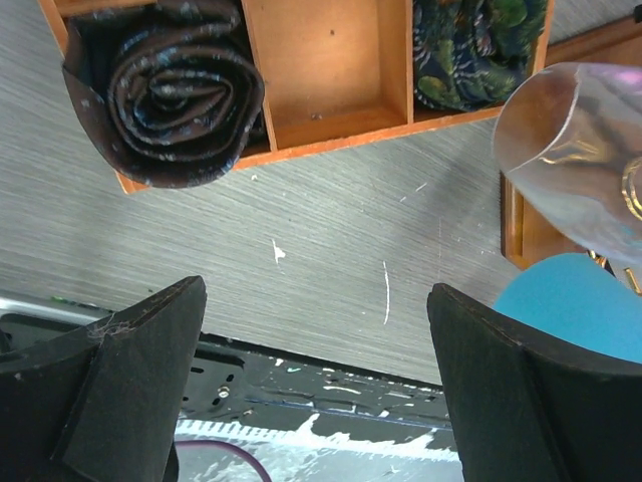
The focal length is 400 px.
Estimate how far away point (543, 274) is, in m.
0.238
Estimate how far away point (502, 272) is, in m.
0.399
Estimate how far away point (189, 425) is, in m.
0.407
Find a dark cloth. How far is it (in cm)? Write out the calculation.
Location: (166, 87)
Edges: (75, 111), (260, 78)
Apparent size = sqrt((260 - 75)^2 + (111 - 78)^2) = 188 px
Physical size: about 8.3 cm
Distance = focal length * physical size / apparent size = 400 * 8.3 / 188 = 17.7 cm
